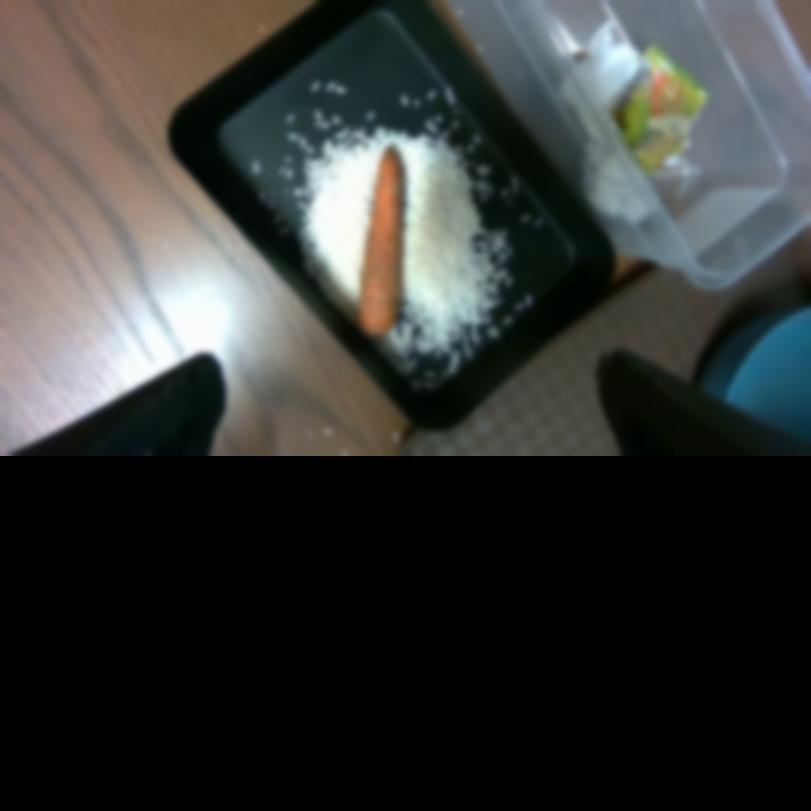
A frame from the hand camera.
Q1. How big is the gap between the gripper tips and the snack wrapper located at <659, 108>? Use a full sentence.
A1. Measured at the fingertips, my distance to the snack wrapper located at <659, 108> is 0.273 m.

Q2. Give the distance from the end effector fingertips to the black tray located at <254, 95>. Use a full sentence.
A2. The black tray located at <254, 95> sits 0.251 m from the gripper's fingertips.

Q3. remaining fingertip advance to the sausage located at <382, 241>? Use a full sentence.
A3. The gripper's remaining advance to be level with the sausage located at <382, 241> is 0.179 m.

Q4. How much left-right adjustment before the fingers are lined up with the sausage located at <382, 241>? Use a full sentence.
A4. Laterally, the sausage located at <382, 241> lies away from the gripper tips by 0.018 m left.

